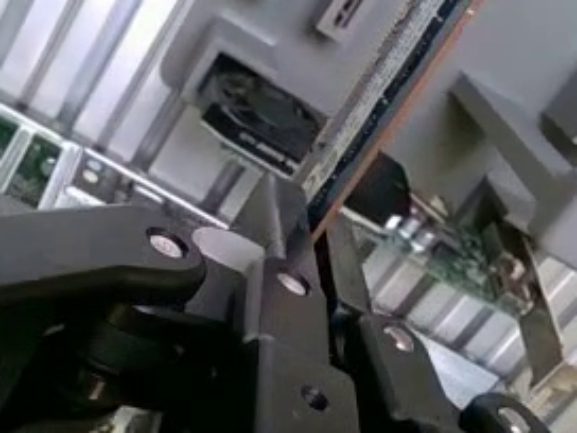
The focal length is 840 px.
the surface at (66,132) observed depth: 381 millimeters
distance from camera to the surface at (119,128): 382 millimeters
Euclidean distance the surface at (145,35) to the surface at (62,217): 279 millimeters
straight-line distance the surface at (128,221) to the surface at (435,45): 58 millimeters
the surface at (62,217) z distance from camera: 100 millimeters
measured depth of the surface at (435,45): 134 millimeters
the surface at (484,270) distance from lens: 364 millimeters
